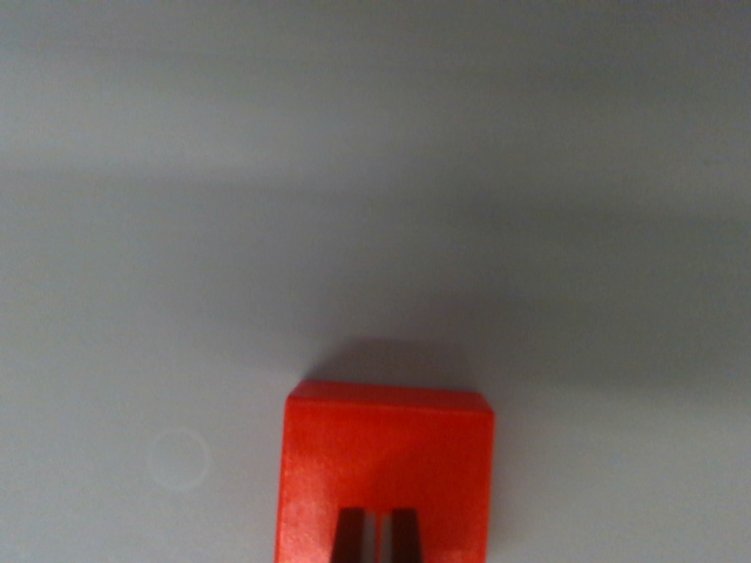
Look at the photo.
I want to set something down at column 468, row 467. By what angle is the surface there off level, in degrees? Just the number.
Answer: 3
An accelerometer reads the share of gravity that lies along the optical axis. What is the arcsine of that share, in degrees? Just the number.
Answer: 87
